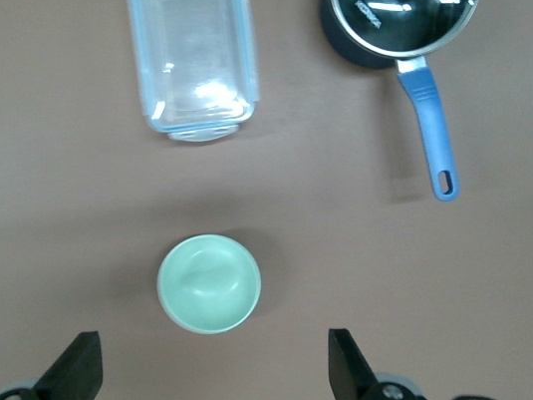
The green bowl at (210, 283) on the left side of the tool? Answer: Yes.
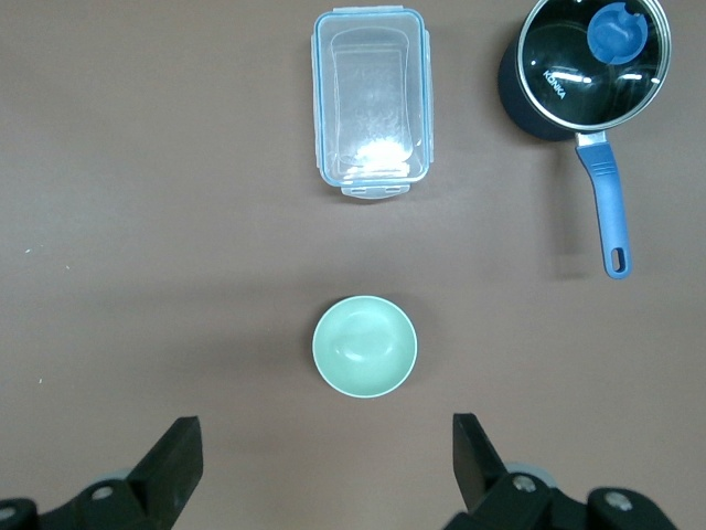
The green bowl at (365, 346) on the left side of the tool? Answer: No.
